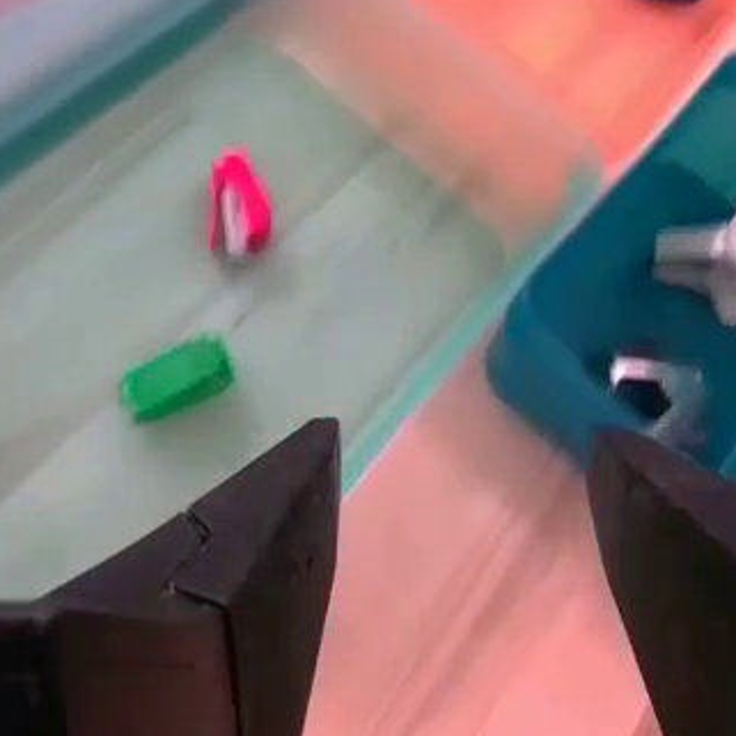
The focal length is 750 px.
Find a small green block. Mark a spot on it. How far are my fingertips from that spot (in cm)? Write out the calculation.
Where the fingertips would meet: at (470, 469), depth ~ 11.0 cm
Small green block: at (177, 379), depth ~ 25.6 cm
Forward = object depth - fingertip depth = 25.6 - 11.0 = 14.6 cm
Right of the fingertips ~ -8.7 cm
Down from the fingertips ~ -0.5 cm
Total distance = sqrt(forward**2 + right**2 + down**2) = sqrt(14.6**2 + (-8.7)**2 + (-0.5)**2) = 17.0 cm
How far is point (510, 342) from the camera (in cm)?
26.1
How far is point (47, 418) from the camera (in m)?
0.262
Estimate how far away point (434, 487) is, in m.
0.286
